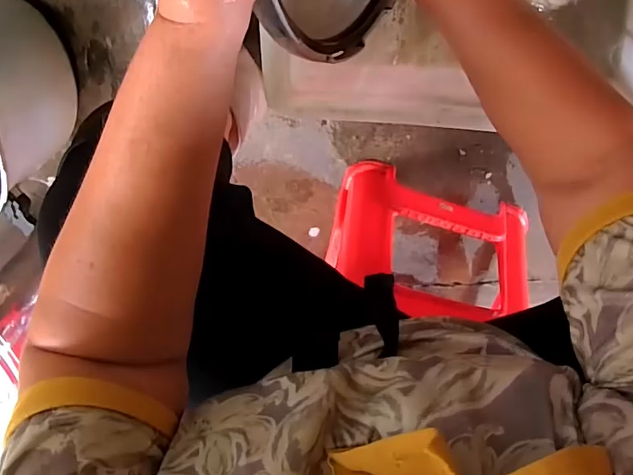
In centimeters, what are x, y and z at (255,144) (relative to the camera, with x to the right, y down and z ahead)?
(-9.6, -14.5, 76.1)

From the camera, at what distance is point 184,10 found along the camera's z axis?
19.2 centimetres

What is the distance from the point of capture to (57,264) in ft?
0.80

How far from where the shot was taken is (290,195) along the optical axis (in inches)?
31.94

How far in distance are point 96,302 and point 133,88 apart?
0.358 feet

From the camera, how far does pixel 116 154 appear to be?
0.728 ft

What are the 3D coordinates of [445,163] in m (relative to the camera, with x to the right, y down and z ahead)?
(0.191, -0.108, 0.711)

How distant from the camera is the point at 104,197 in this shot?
228mm

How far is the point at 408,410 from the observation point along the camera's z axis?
0.23 metres

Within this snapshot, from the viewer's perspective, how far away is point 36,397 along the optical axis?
218 millimetres

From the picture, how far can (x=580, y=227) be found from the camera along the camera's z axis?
0.839 feet

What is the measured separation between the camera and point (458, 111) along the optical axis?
0.48 meters

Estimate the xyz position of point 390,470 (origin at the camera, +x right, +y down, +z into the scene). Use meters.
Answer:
(0.032, 0.106, 0.203)

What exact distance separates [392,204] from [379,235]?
0.183ft
